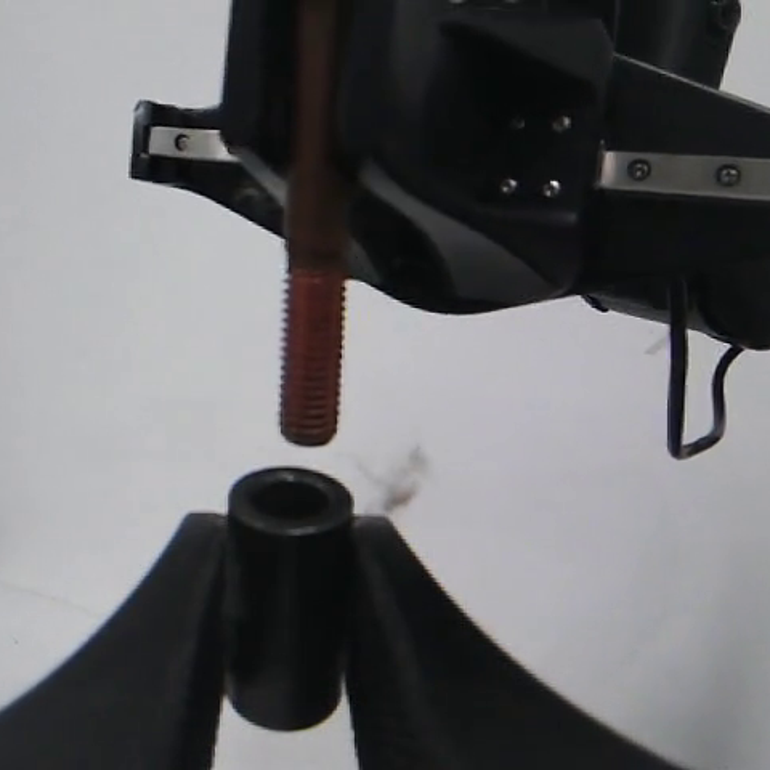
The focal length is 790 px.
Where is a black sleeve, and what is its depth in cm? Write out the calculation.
Location: (287, 616)
Edge pixels: (287, 730), (292, 467)
Span in the image = sqrt((292 - 287)**2 + (730 - 467)**2) = 263 px
Physical span ~ 3.5 cm
Depth = focal length * physical span / span in the image = 790 * 3.5 / 263 = 10.5 cm
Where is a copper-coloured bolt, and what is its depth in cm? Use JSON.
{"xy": [315, 307], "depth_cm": 11.0}
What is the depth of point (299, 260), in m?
0.109
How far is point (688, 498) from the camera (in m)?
0.629
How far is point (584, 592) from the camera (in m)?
0.670
